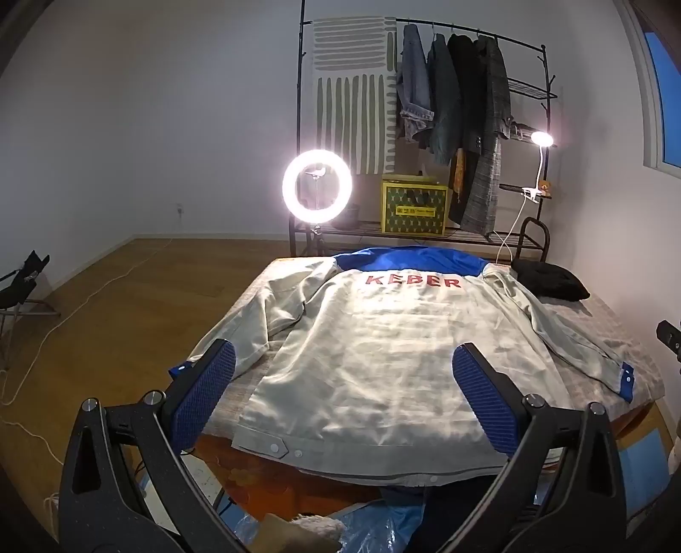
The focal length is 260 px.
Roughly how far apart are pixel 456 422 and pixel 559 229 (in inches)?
73.19

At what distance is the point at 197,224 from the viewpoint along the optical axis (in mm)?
2054

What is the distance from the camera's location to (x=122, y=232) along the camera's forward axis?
2017 mm

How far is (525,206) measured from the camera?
1519 mm

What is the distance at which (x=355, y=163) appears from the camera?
1.29m

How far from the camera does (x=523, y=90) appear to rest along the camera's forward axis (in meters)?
0.96

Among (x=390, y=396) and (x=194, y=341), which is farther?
(x=194, y=341)

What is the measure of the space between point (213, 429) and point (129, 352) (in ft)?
2.83

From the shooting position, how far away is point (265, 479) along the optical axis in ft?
1.31

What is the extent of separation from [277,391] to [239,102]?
1978 mm

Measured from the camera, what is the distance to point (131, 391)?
0.65 meters

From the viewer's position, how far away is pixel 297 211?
2.925 feet

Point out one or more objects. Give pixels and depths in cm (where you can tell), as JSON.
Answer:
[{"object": "wooden floor", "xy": [107, 306]}, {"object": "large pale grey jacket", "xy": [375, 353], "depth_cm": 48.1}, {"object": "ring light", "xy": [317, 192]}]

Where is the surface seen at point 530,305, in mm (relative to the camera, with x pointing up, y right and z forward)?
(-83, 458, 510)

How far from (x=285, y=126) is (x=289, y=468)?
6.125ft

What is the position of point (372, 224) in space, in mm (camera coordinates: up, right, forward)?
(260, 173, 1437)

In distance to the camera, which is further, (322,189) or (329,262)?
(322,189)

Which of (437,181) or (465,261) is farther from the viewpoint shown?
(437,181)
